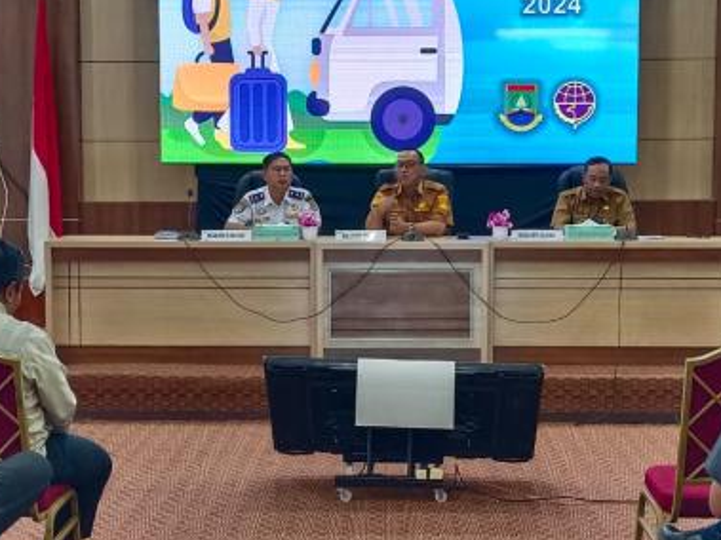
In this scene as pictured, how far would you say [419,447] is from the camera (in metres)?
4.04

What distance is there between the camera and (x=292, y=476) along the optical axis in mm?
4394

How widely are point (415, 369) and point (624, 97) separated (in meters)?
3.47

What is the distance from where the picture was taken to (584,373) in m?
5.23

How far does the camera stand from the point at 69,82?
6.98m

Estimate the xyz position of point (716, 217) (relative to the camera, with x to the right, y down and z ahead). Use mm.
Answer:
(2201, -323, 6947)

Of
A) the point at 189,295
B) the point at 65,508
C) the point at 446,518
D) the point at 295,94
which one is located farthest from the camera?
the point at 295,94

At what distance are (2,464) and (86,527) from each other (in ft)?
2.43

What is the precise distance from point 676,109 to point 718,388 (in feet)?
14.8

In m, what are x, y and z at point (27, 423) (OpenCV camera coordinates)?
(-0.83, 0.38, 2.80)

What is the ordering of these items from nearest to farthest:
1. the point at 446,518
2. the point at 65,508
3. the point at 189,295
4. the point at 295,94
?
1. the point at 65,508
2. the point at 446,518
3. the point at 189,295
4. the point at 295,94

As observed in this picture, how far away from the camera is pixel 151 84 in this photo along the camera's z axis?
7035mm

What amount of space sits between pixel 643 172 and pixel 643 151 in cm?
13

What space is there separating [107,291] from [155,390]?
530mm

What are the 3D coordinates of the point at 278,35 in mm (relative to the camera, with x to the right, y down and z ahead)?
(-487, -1398, 6694)

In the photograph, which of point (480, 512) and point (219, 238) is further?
point (219, 238)

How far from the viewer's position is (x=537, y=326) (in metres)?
5.29

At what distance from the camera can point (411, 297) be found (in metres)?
5.31

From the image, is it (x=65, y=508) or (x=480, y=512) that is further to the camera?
(x=480, y=512)

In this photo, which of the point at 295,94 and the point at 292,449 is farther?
the point at 295,94

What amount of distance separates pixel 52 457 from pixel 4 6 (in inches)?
183

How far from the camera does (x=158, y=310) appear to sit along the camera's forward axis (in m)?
5.31

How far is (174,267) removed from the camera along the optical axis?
5285 millimetres
